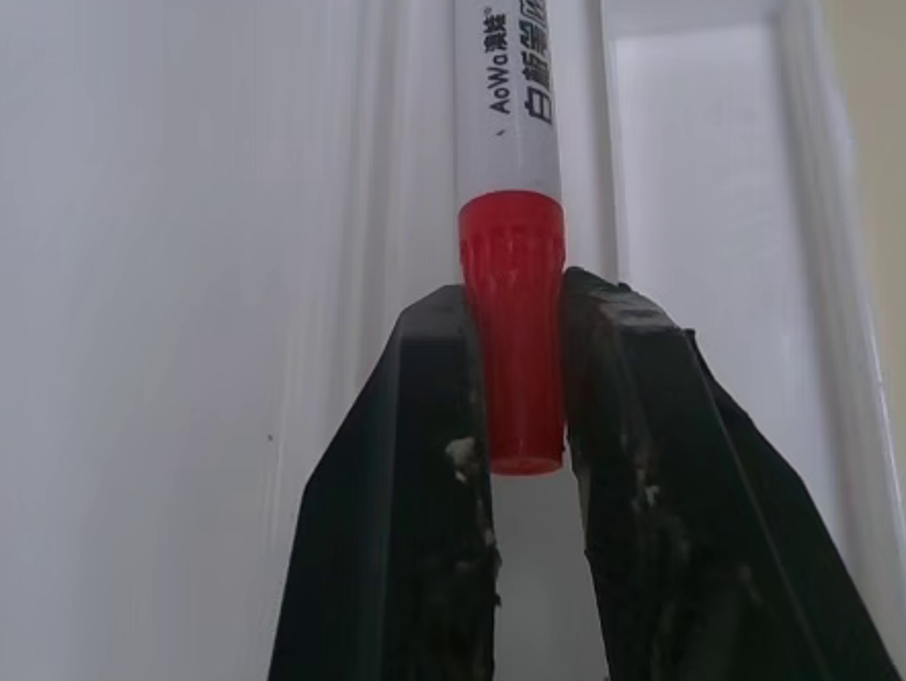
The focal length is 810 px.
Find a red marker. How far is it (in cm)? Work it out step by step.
Location: (503, 117)
Edge pixels: (455, 111), (551, 109)
Apparent size = √((551 - 455)² + (111 - 109)²) = 96 px
Physical size ≈ 1.3 cm
Depth = focal length · physical size / apparent size = 810 · 1.3 / 96 = 11.0 cm
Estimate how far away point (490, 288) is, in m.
0.099
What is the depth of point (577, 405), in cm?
8.6
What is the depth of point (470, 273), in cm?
10.2
